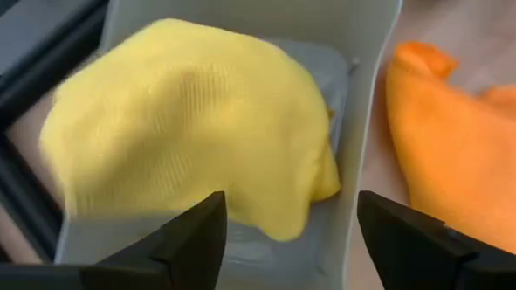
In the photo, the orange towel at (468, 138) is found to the right of the gripper.
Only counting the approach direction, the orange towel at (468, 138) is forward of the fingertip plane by 7.0 cm.
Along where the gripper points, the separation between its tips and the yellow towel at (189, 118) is 2.9 cm.
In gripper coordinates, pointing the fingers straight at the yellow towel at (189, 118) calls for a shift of 4.5 cm to the left and 3.0 cm up.
